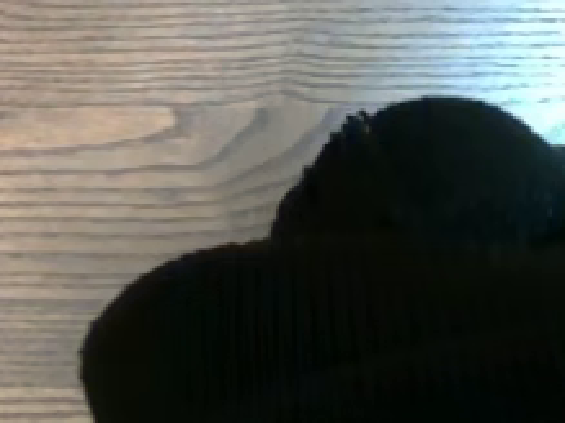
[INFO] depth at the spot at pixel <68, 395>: 38.3 centimeters
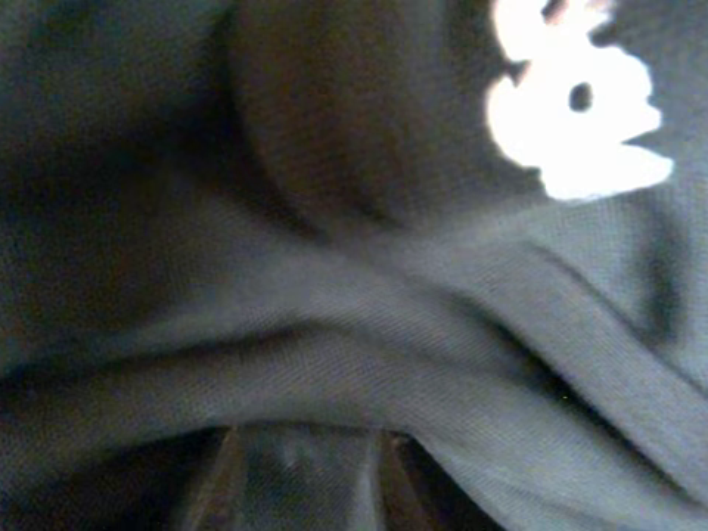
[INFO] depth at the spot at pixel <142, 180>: 8.9 centimeters
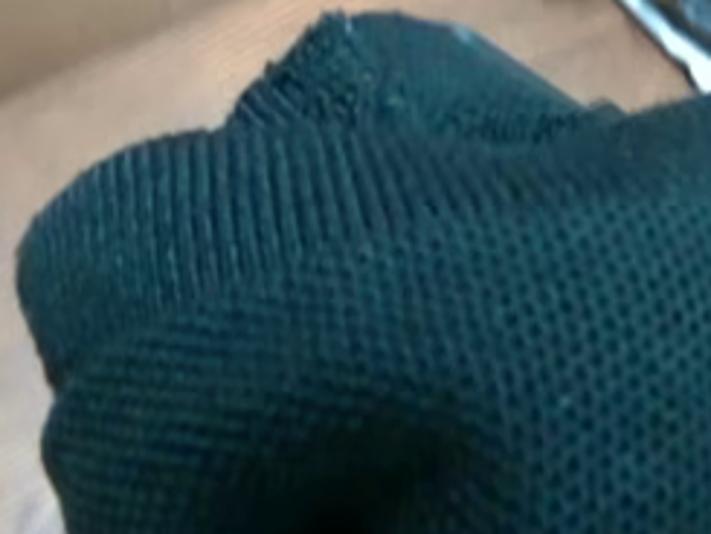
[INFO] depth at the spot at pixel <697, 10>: 63.0 centimeters
